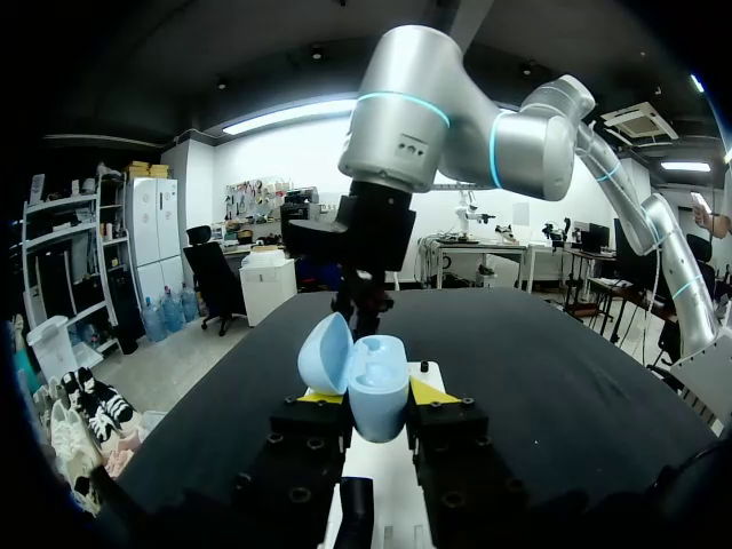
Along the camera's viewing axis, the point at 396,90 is 15.4 centimeters out.
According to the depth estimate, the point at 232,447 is 16.3 centimeters from the camera.
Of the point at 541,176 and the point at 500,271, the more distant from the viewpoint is the point at 500,271.
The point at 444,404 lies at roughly 8.4 centimeters from the camera.
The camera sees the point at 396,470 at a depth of 15.3 centimeters.
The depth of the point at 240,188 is 288.3 centimeters.
